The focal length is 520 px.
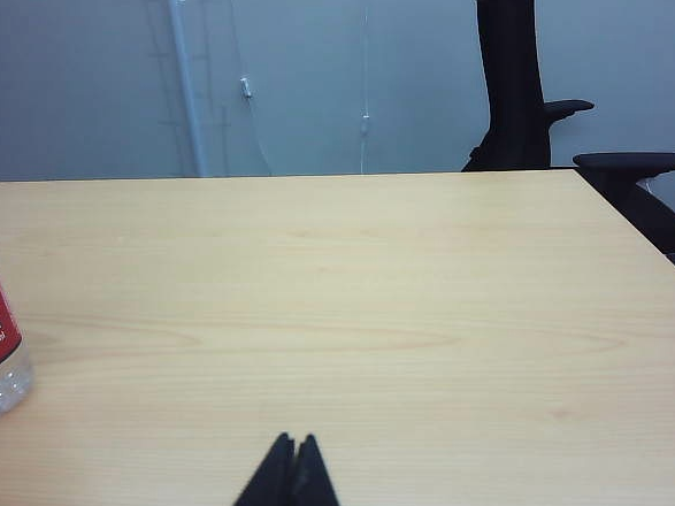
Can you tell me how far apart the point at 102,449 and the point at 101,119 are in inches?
73.11

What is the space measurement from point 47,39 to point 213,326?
182.8cm

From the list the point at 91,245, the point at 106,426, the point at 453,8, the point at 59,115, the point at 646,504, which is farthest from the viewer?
the point at 59,115

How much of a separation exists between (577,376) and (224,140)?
1.75m

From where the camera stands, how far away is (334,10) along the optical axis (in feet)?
5.63

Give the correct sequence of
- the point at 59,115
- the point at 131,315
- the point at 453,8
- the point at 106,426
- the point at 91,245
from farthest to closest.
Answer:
the point at 59,115, the point at 453,8, the point at 91,245, the point at 131,315, the point at 106,426

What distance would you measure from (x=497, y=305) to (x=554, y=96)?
1.57 metres

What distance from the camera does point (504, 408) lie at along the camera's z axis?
32.2 centimetres

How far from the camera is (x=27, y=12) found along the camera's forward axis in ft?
5.82

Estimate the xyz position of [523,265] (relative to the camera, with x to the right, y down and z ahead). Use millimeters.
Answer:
(173, 11, 483)

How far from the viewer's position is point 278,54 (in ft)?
5.86

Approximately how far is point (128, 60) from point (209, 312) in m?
1.68

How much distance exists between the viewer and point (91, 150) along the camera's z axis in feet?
6.46

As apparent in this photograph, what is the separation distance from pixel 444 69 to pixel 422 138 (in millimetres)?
240

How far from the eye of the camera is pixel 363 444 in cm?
30.3

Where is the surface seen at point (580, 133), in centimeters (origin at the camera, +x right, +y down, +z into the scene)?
(83.9, -41.2, 180.1)

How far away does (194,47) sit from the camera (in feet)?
5.89

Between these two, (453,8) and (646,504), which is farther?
(453,8)

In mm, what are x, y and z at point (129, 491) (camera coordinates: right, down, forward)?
(-111, 127, 283)

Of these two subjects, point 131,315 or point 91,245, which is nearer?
point 131,315

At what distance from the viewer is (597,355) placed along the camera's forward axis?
1.191ft

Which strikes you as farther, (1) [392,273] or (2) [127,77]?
(2) [127,77]

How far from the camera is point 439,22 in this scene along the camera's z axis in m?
1.71
